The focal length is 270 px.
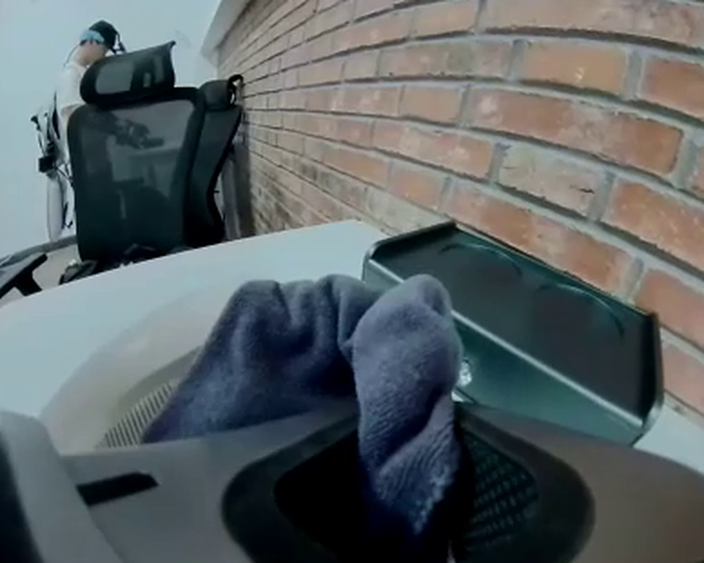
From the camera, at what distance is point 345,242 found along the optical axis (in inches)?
17.16

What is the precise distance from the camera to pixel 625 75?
122 mm

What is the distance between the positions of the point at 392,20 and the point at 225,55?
6.007ft

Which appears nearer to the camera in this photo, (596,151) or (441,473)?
(441,473)

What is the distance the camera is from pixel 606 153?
0.161m

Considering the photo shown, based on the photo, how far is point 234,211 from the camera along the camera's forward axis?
1762 millimetres

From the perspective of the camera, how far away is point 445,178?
0.332 metres

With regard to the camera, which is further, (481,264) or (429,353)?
(481,264)

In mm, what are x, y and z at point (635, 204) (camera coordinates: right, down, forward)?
(239, -66, 151)

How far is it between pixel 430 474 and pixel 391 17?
0.538 meters

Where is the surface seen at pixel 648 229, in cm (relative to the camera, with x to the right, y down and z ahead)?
(24.9, -4.2, 14.7)

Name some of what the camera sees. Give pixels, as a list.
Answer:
- cloth [347, 345]

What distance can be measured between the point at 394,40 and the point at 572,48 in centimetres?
27.9

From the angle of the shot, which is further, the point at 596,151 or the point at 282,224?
the point at 282,224

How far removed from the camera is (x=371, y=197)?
48.5cm

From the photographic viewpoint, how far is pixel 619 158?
6.00 inches

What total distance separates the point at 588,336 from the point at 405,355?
0.558 feet

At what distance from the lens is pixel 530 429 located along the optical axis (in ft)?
0.225
